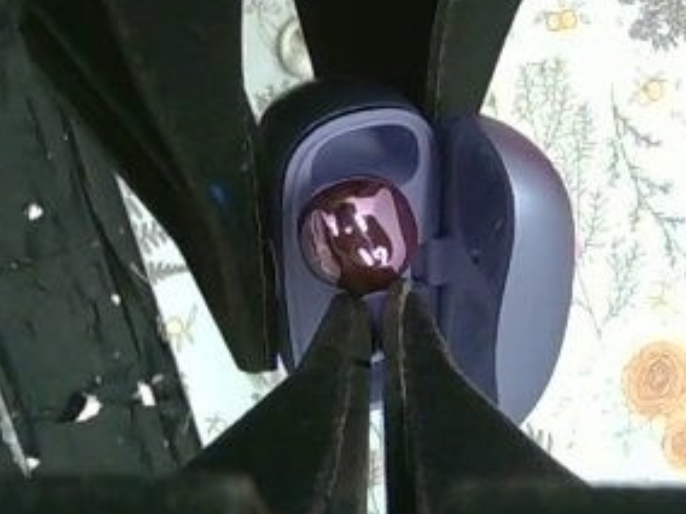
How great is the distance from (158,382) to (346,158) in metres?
0.320

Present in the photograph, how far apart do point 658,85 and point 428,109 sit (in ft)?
1.184

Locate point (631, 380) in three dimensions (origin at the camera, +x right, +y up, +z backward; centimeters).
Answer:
(15.3, -6.5, -50.1)

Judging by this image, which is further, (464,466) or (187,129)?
(187,129)

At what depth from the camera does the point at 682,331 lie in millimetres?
503

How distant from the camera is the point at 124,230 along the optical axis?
1.438 feet

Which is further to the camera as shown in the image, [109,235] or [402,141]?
[109,235]

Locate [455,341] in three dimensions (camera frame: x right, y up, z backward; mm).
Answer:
(20, -15, -167)

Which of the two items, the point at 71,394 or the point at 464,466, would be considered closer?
the point at 464,466

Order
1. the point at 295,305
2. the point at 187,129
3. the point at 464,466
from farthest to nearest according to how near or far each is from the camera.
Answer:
1. the point at 295,305
2. the point at 187,129
3. the point at 464,466

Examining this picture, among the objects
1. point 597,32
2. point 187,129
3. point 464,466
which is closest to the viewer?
point 464,466

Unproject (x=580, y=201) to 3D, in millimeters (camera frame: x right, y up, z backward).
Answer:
(122, 29, -479)

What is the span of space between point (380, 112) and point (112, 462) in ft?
1.123

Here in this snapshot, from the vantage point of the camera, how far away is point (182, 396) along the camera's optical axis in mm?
452

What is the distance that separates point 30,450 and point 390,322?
35.1 centimetres

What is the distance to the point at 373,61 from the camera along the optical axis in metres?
0.171

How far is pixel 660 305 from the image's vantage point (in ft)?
1.635

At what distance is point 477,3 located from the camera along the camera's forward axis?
14.8 centimetres

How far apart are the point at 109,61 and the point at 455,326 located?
74 millimetres

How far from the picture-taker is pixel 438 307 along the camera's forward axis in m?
0.170

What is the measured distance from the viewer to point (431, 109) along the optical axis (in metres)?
0.157

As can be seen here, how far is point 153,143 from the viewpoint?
0.159 meters

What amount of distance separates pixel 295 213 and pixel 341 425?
0.063 meters
